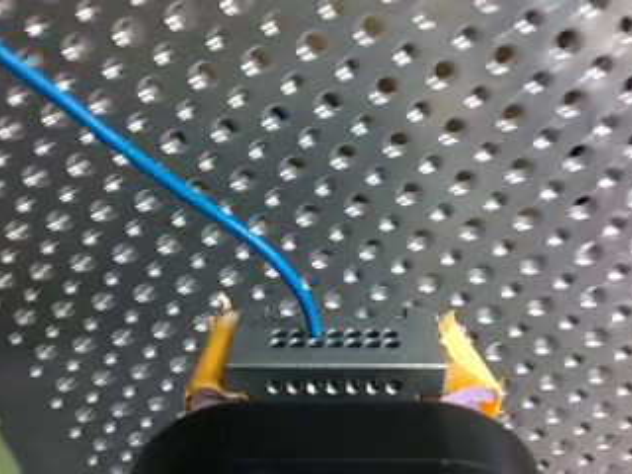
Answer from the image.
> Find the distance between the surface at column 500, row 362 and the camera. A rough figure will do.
25 centimeters.
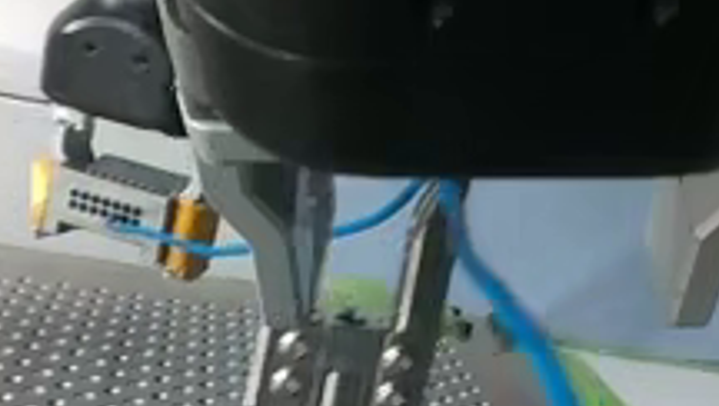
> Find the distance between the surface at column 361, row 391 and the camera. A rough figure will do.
18 centimeters.
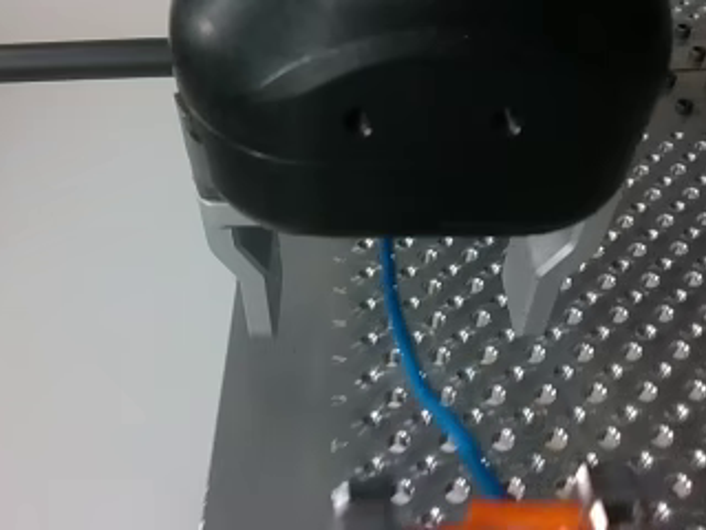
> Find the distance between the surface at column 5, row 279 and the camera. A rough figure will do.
36 centimeters.
